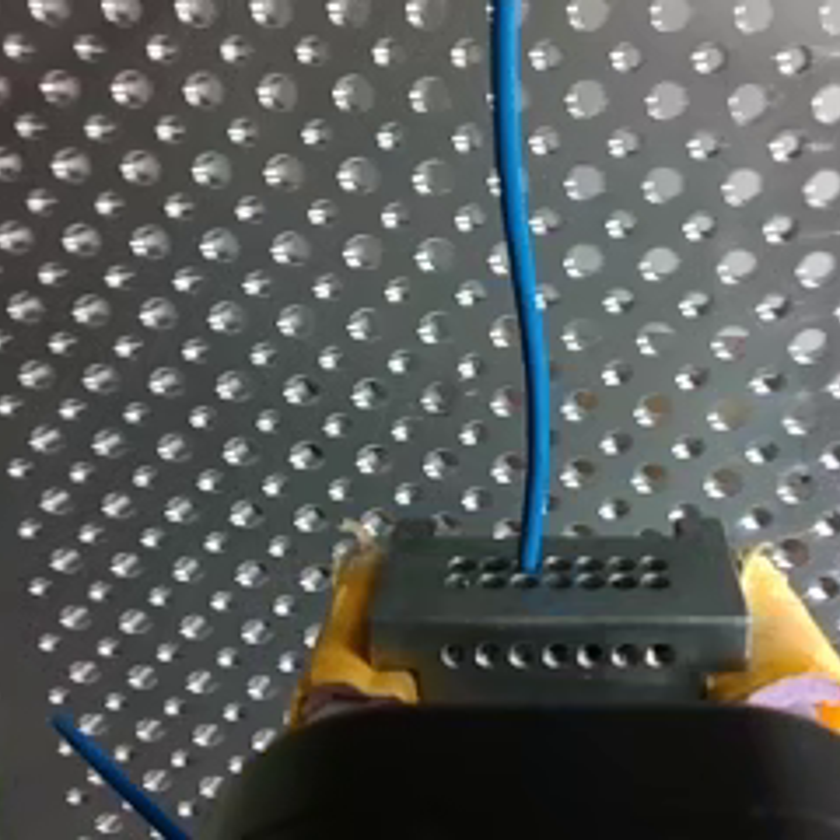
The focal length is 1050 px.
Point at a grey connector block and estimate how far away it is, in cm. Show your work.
Location: (614, 628)
Edge pixels: (372, 610), (743, 610)
Apparent size = 743 − 372 = 371 px
Real size ≈ 4.1 cm
Depth = focal length × real size / apparent size = 1050 × 4.1 / 371 = 11.6 cm
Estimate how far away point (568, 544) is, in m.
0.13
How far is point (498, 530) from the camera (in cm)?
31.0
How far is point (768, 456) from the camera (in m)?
0.29
